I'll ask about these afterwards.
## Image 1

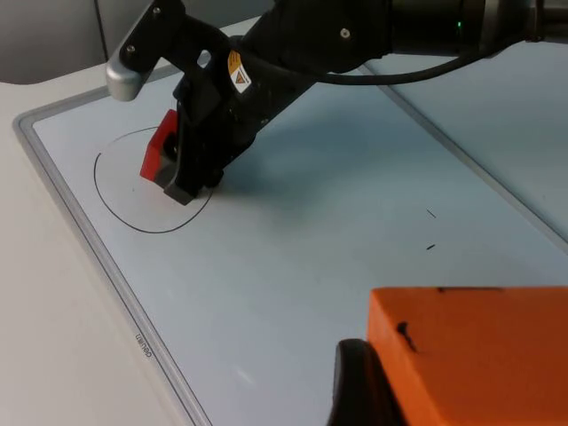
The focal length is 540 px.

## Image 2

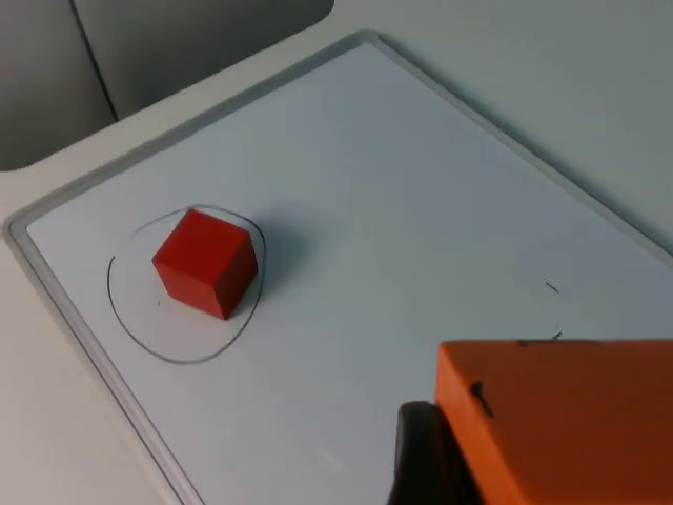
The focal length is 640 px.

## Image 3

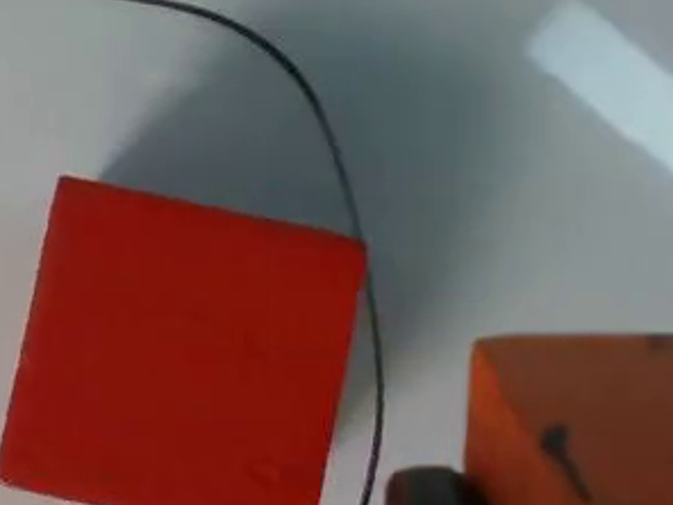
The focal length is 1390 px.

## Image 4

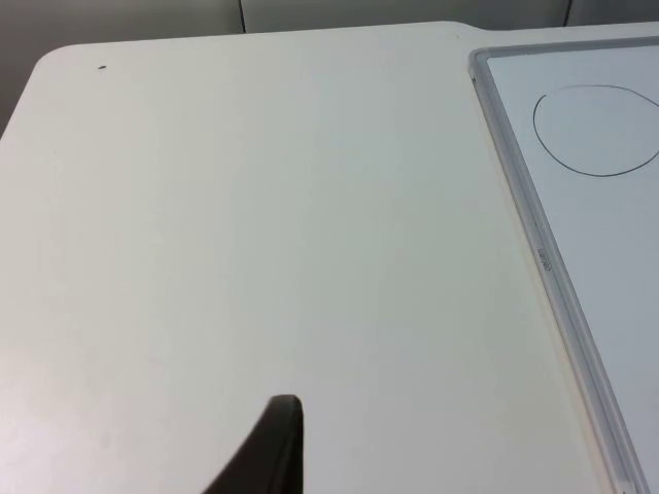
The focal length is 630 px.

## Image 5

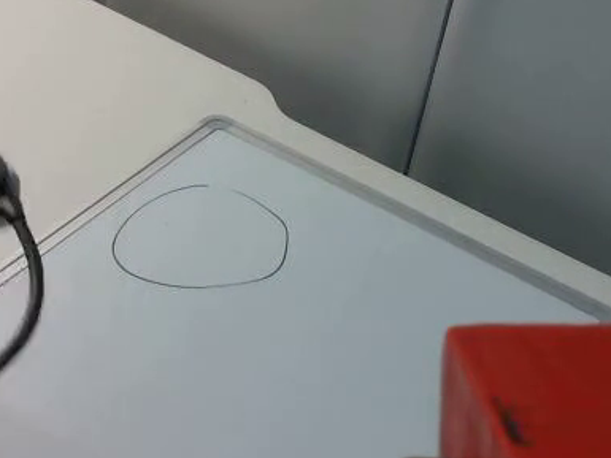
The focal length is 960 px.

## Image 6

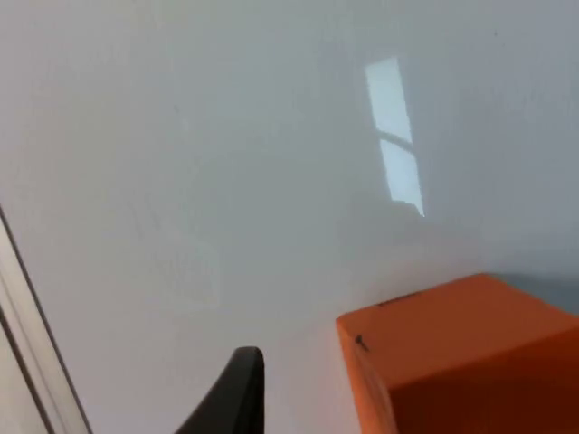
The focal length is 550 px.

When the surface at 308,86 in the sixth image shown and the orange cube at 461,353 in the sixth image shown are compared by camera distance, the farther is the surface at 308,86 in the sixth image shown.
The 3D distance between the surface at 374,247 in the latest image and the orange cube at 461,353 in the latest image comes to 2.0 inches.
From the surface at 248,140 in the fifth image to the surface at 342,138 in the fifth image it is 6.0 inches.
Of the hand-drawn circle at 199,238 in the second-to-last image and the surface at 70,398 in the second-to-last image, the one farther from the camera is the hand-drawn circle at 199,238 in the second-to-last image.
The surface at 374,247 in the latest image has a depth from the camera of 6.9 inches.
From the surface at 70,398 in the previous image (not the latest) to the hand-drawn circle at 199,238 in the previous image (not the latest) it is 7.1 inches.
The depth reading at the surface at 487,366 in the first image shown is 3.6 inches.
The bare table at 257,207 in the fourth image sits 21.6 inches from the camera.
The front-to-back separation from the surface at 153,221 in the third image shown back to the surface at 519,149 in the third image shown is 2.3 inches.
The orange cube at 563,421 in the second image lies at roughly 3.7 inches from the camera.
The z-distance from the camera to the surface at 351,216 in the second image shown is 20.4 inches.
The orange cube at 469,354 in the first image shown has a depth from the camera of 3.7 inches.
